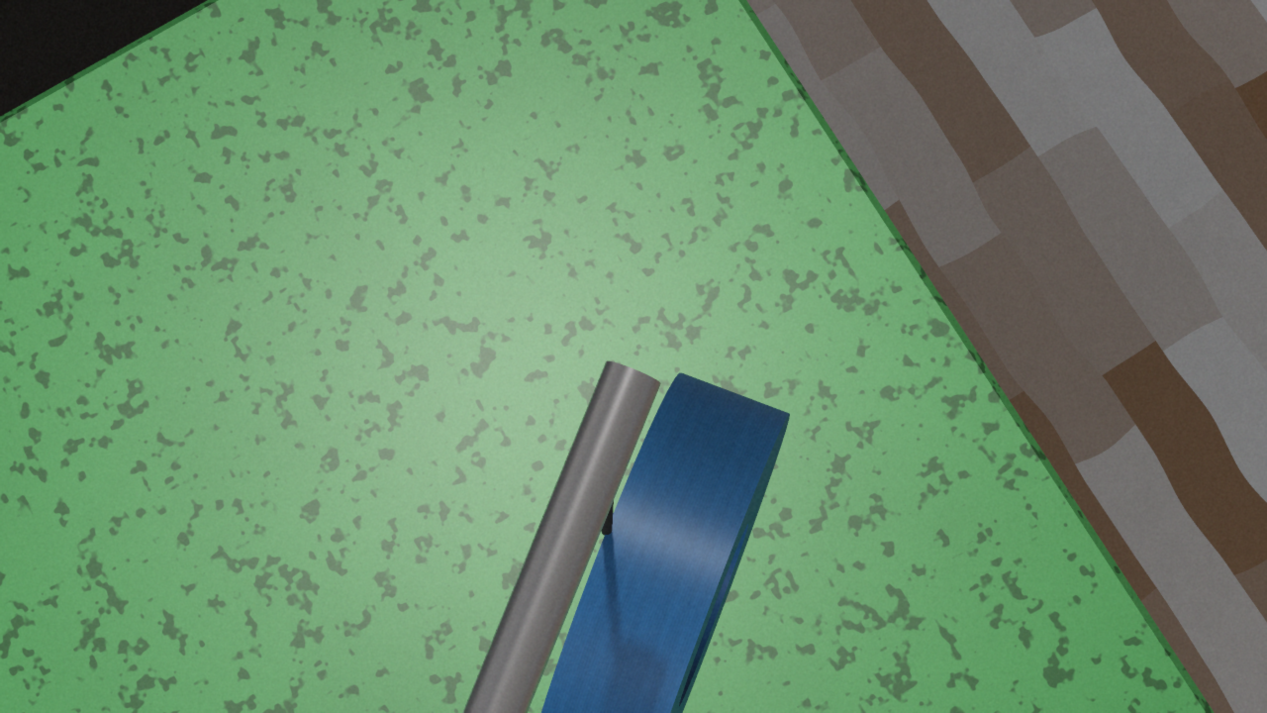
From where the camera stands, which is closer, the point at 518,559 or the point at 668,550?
the point at 668,550

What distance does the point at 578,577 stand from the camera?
480mm

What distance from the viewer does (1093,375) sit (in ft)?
4.702

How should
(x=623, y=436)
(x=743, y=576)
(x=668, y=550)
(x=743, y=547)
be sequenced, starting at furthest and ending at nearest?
(x=743, y=576) > (x=743, y=547) > (x=668, y=550) > (x=623, y=436)

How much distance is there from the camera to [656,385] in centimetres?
48.3

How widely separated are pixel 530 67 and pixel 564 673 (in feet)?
0.845

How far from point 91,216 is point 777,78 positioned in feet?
0.500

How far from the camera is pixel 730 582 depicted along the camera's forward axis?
60.3cm

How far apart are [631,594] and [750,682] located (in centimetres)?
20.5

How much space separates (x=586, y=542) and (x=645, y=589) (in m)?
0.069

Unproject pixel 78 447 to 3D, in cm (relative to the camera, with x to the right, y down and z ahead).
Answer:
(-11.8, 1.9, 76.0)

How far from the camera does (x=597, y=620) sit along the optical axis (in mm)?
548

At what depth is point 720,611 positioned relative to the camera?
0.608 metres

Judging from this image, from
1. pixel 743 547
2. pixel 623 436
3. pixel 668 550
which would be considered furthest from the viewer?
pixel 743 547

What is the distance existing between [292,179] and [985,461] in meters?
0.162

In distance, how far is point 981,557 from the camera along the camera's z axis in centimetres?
75.7

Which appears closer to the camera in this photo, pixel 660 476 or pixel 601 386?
pixel 601 386

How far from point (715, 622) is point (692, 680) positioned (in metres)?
0.011

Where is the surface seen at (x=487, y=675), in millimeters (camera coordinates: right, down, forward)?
(-20, 43, 477)

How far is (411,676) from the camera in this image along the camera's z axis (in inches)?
29.46

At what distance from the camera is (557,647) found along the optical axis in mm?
750

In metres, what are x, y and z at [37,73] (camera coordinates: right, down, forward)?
(-0.185, -0.087, 1.105)
